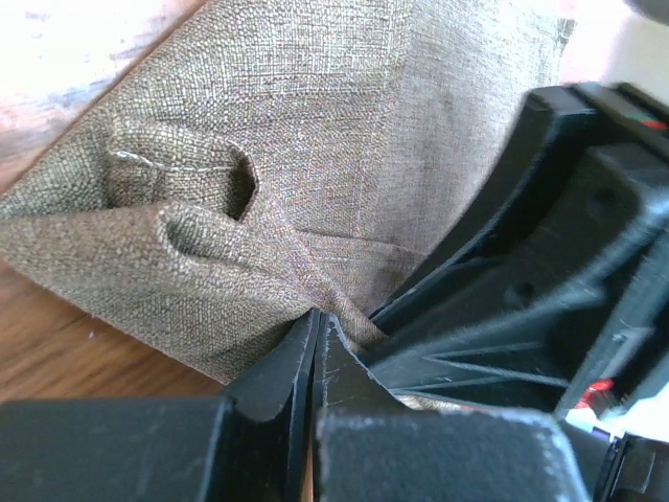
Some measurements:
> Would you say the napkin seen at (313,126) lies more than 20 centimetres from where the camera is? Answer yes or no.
No
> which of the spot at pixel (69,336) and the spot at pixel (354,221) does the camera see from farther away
spot at pixel (354,221)
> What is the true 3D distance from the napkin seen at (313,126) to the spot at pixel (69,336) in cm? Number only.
9.5
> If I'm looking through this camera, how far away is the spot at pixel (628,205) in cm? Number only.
8.9
